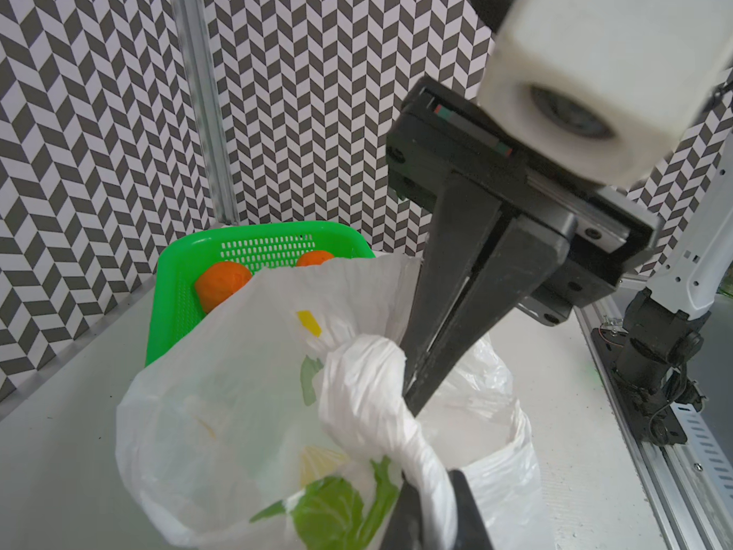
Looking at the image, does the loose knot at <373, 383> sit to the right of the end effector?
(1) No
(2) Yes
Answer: (1)
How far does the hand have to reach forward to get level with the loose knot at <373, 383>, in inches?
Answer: 0.5 inches
